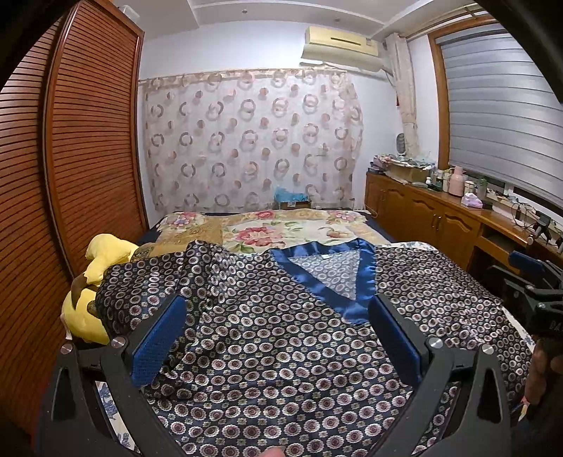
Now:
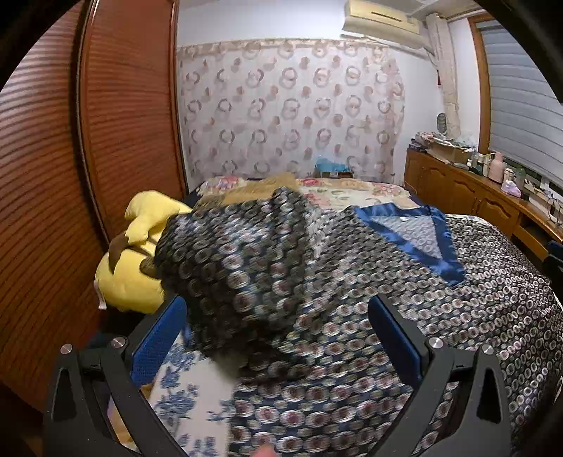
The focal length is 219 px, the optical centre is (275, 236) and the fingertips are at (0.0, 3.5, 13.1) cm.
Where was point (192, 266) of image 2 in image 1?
[113, 311]
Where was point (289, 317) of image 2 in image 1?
[177, 353]
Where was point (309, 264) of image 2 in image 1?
[207, 309]
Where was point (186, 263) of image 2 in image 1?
[110, 308]
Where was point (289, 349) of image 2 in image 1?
[172, 376]
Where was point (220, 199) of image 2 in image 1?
[150, 250]
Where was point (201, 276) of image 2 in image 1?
[118, 319]
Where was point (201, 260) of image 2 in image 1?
[118, 307]
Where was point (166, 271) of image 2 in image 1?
[101, 313]
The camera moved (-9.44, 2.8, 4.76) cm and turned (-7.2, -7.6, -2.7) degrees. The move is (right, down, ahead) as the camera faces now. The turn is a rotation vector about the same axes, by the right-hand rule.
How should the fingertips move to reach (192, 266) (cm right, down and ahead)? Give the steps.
Same point in image 1: (113, 311)
Lens distortion: too large to triangulate
Depth ≈ 18.0 cm
Right of the camera ≈ -7.3 cm
Down from the camera ≈ 2.6 cm
From the fingertips = (right, down, depth) − fingertips = (-7.3, 2.6, 18.0) − (0.0, 3.5, 13.1) = (-7.3, -0.9, 4.9) cm
Would the fingertips close on that exact spot? no
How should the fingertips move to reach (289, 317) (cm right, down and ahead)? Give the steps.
Same point in image 1: (177, 353)
Lens distortion: too large to triangulate
Depth ≈ 16.5 cm
Right of the camera ≈ 1.1 cm
Down from the camera ≈ 6.4 cm
From the fingertips = (right, down, depth) − fingertips = (1.1, 6.4, 16.5) − (0.0, 3.5, 13.1) = (1.1, 2.9, 3.4) cm
Would the fingertips close on that exact spot? no
